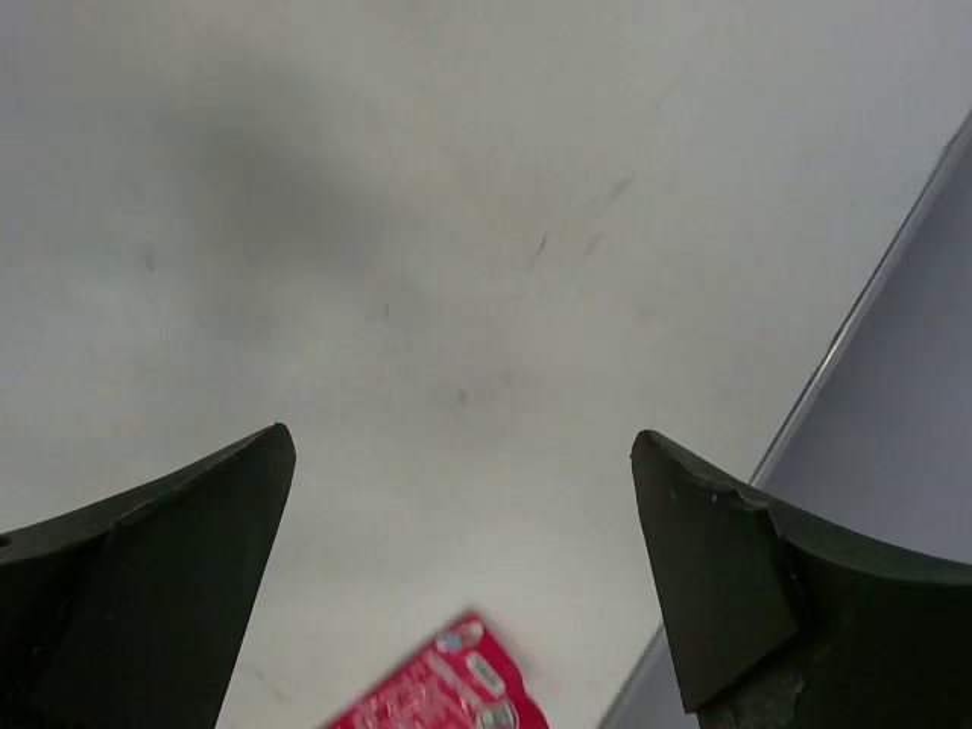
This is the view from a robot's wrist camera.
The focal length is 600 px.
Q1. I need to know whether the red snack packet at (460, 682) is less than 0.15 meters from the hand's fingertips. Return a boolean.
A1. false

